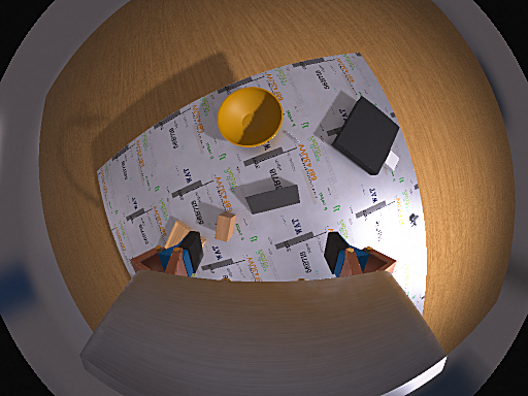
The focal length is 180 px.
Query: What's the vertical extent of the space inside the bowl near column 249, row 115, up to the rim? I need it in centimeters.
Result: 5.7 centimeters
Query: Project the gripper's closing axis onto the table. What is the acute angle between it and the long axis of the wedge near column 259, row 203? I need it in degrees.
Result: 15 degrees
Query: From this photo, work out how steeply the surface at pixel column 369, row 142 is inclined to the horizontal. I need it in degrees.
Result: 0 degrees
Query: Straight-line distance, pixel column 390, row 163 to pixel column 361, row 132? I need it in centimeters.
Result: 13.2 centimeters
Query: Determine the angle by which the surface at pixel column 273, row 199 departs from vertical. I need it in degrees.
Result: 53 degrees
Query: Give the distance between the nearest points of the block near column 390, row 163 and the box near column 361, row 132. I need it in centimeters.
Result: 1.1 centimeters
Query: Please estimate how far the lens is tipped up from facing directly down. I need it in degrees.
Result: 6 degrees
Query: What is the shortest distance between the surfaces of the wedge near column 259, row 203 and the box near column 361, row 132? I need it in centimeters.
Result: 15.0 centimeters
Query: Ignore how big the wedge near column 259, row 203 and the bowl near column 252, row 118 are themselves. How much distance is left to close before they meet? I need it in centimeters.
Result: 11.6 centimeters
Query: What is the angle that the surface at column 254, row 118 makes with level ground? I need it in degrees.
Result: 2 degrees
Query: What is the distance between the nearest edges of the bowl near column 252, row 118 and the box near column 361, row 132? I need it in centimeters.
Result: 14.5 centimeters
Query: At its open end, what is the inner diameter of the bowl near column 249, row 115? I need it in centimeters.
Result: 16.1 centimeters
